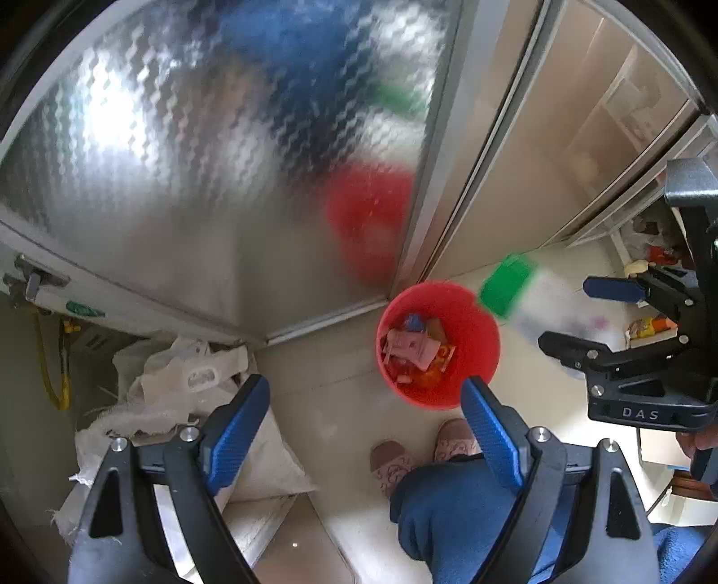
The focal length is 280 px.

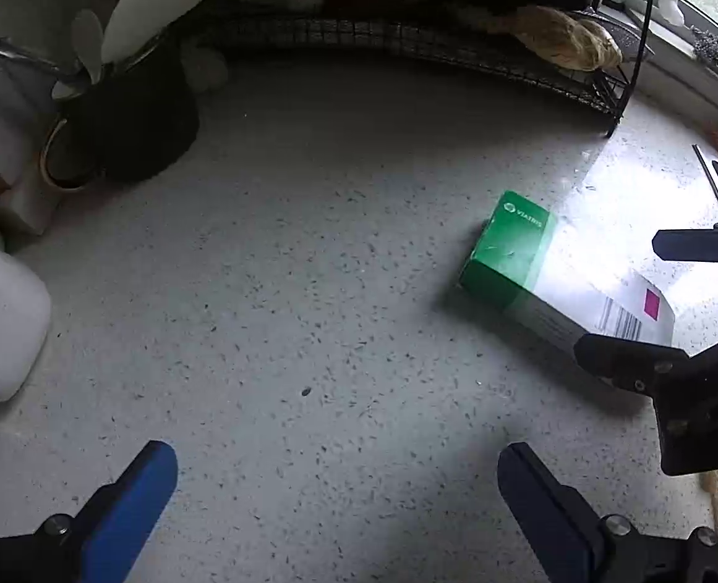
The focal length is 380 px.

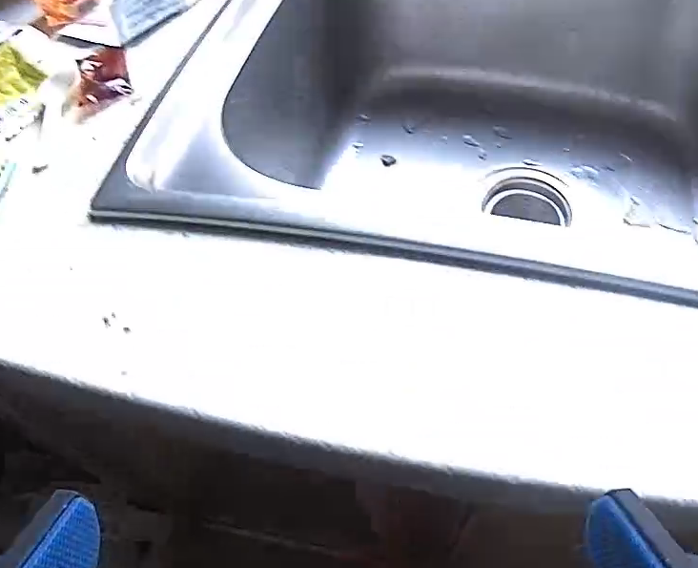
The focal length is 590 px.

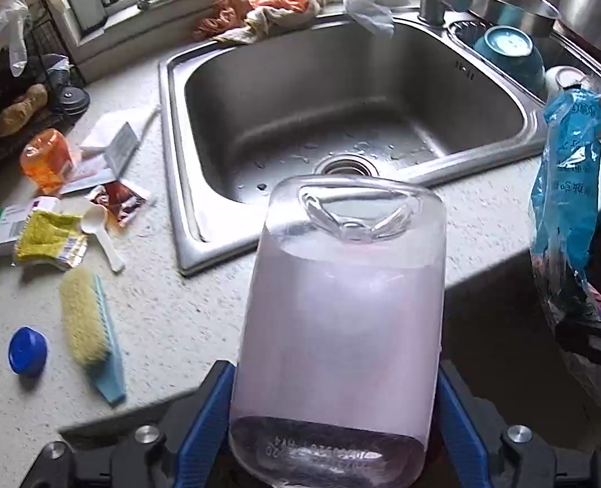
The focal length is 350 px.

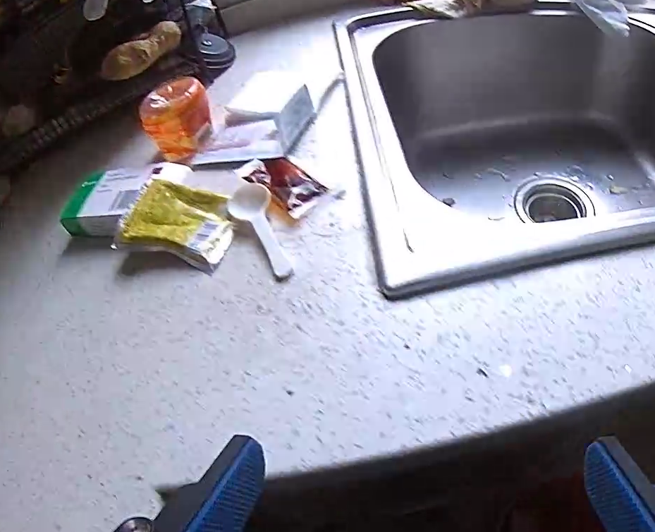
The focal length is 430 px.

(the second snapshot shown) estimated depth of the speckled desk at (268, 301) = 183 millimeters.
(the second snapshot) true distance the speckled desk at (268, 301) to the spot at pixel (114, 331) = 92 millimeters.
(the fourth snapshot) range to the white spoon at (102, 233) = 289 millimeters.
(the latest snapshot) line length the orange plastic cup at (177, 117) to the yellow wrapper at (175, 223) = 104 millimeters.
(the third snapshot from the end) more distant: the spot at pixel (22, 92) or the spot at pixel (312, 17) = The spot at pixel (312, 17).
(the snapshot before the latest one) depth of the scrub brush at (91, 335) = 215 millimeters.
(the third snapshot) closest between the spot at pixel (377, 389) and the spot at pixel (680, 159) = The spot at pixel (377, 389).
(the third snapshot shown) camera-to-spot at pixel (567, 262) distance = 224 millimeters.
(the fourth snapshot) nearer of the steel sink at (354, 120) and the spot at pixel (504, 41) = The spot at pixel (504, 41).
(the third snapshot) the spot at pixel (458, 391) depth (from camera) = 204 millimeters.
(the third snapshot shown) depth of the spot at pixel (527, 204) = 505 millimeters.
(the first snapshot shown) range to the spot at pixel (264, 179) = 172 millimeters.
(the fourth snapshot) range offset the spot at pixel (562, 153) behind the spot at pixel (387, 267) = 36 millimeters.
